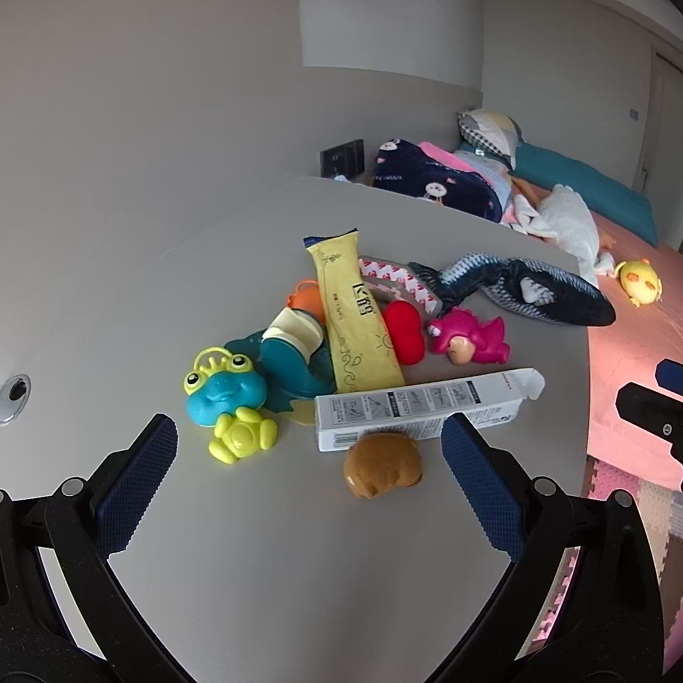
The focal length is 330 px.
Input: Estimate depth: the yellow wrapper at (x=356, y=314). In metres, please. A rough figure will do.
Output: 0.23 metres
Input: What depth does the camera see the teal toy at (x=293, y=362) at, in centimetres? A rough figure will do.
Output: 21 centimetres
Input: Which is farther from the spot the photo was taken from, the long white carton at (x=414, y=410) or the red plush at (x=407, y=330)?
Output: The red plush
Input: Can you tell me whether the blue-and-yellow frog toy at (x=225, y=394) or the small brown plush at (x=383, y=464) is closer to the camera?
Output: The small brown plush
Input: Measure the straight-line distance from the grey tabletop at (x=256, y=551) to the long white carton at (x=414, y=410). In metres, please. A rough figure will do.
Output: 0.13 metres
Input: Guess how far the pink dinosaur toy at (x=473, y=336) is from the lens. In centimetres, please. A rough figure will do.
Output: 21 centimetres
